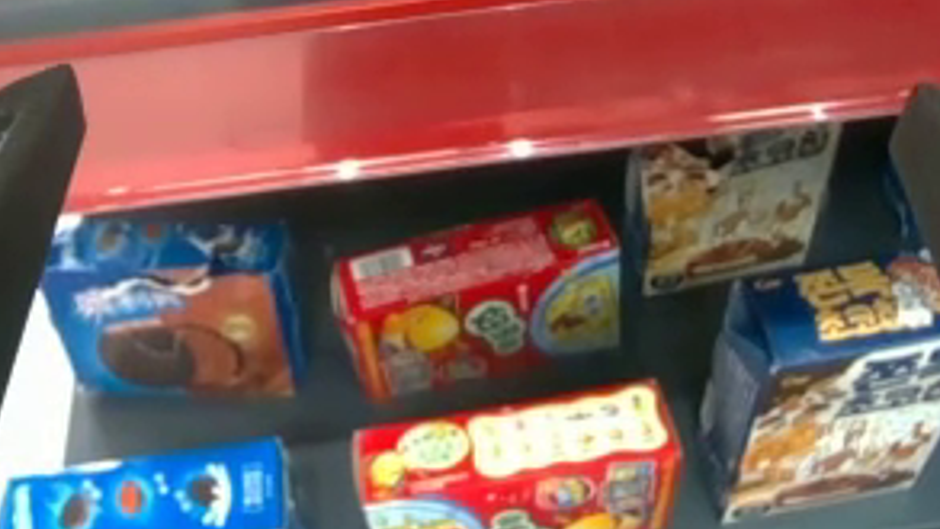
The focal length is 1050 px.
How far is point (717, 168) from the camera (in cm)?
53.2
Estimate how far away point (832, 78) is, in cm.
23.1
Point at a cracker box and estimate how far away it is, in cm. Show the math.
Position in the image: (502, 482)
Edges: (365, 506), (678, 452)
Span in the image = sqrt((678 - 365)**2 + (506 - 452)**2) = 318 px
Actual span ~ 14.0 cm
Depth = focal length * actual span / span in the image = 1050 * 14.0 / 318 = 46.2 cm
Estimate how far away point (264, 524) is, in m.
0.452
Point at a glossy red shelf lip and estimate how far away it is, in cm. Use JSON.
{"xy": [771, 33], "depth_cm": 22.6}
